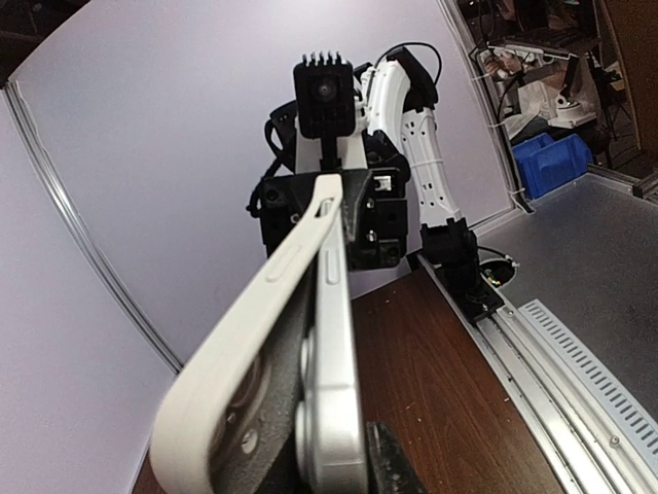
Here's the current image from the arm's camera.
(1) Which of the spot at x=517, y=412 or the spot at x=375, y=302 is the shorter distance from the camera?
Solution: The spot at x=517, y=412.
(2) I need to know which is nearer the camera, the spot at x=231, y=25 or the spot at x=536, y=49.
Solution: The spot at x=536, y=49.
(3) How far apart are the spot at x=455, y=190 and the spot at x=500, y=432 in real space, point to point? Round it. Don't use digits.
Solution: Twenty-two inches.
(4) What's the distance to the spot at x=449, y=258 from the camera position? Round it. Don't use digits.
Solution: Twenty-two inches.
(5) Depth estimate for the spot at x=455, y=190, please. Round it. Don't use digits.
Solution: Thirty inches.
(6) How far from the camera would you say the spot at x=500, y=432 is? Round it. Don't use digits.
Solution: Fourteen inches.
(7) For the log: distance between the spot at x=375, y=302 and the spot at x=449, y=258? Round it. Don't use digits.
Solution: Nine inches.
